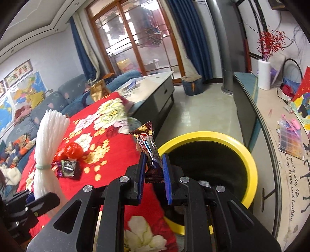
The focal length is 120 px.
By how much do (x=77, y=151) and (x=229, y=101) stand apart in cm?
156.2

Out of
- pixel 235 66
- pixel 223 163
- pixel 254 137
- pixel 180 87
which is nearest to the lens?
pixel 223 163

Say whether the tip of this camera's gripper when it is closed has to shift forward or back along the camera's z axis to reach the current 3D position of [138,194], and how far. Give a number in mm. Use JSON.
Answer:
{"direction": "back", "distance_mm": 62}

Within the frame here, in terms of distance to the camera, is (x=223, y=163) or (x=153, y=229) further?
(x=223, y=163)

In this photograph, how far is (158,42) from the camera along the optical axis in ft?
6.01

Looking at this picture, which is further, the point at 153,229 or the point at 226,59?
the point at 226,59

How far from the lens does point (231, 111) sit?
43.52 inches

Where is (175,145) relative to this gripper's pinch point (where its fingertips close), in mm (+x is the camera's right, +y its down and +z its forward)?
(60, 14, 201)

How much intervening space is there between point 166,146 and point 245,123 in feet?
2.19

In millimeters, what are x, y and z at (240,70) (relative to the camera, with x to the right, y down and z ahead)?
(1141, -746, 1132)

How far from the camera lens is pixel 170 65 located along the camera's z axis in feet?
6.76

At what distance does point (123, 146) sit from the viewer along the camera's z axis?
28.4 centimetres

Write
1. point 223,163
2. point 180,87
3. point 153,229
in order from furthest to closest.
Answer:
point 180,87 → point 223,163 → point 153,229

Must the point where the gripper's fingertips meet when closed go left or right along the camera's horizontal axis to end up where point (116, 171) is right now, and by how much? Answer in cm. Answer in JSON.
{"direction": "left", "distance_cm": 7.9}

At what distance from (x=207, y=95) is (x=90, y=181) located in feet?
5.45

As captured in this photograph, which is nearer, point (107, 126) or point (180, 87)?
point (107, 126)

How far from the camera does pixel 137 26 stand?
5.655 feet

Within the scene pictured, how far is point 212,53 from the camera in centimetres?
143.4

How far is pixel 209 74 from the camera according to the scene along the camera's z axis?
160.2 cm

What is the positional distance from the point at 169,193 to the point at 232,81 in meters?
1.69

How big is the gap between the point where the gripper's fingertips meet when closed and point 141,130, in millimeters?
41

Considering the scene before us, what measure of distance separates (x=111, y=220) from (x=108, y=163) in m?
0.23

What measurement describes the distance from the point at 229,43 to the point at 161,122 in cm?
129.1

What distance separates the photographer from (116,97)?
0.64 m

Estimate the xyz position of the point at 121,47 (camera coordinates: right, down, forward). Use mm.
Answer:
(-714, -1723, 2092)

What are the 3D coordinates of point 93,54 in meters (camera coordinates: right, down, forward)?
(-1.374, -1.650, 2.055)

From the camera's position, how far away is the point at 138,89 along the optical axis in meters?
1.14
